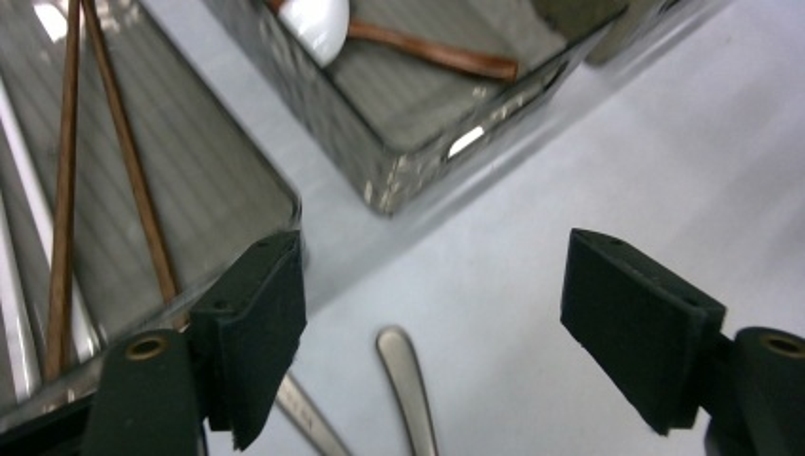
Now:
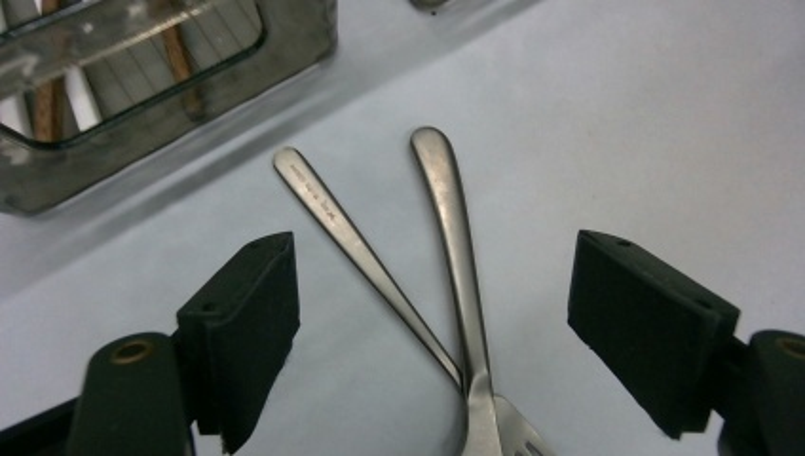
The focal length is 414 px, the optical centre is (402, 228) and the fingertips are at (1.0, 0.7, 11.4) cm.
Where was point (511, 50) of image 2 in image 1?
[460, 240]
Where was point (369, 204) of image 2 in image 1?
[342, 405]
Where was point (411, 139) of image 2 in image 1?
[376, 339]
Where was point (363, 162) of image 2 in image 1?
[336, 363]
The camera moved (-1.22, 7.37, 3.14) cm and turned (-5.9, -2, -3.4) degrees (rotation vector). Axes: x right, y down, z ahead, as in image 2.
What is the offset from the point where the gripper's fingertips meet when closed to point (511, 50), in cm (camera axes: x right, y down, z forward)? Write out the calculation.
Same point in image 1: (460, 240)
Lens distortion: small
Without the rotation = (460, 240) rotated by (5.9, 2, 3.4) degrees = (475, 201)
Parallax in y = 201 - 50 = 151 px
Pixels from centre = 201 - 228 = -27 px
Depth = (focal length × move down - pixels from centre × move ahead) / parallax = (414 × 7.37 - (-27) × 3.14) / 151 = (3051.18 - (-84.78)) / 151 = 3135.96 / 151 = 20.8 cm
Right of the camera = (x - centre x) × depth / focal length = (511 - 402) × 20.8 / 414 = 5.5 cm
Down from the camera = (y - centre y) × depth / focal length = (50 - 228) × 20.8 / 414 = -8.9 cm
Offset = (right, down, depth) - fingertips = (5.5, -8.9, 20.8) - (1.0, 0.7, 11.4) = (4.5, -9.6, 9.4) cm
If I closed now, would that point be between the fingertips? no
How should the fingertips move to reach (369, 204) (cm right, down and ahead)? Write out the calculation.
Same point in image 1: (342, 405)
Lens distortion: small
Without the rotation = (342, 405) rotated by (5.9, 2, 3.4) degrees = (350, 353)
Parallax in y = 353 - 204 = 149 px
Pixels from centre = 353 - 228 = 125 px
Depth = (focal length × move down - pixels from centre × move ahead) / parallax = (414 × 7.37 - 125 × 3.14) / 149 = (3051.18 - 392.5) / 149 = 2658.68 / 149 = 17.8 cm
Right of the camera = (x - centre x) × depth / focal length = (369 - 402) × 17.8 / 414 = -1.4 cm
Down from the camera = (y - centre y) × depth / focal length = (204 - 228) × 17.8 / 414 = -1.0 cm
Offset = (right, down, depth) - fingertips = (-1.4, -1.0, 17.8) - (1.0, 0.7, 11.4) = (-2.4, -1.7, 6.4) cm
If I closed now, would that point be between the fingertips? no
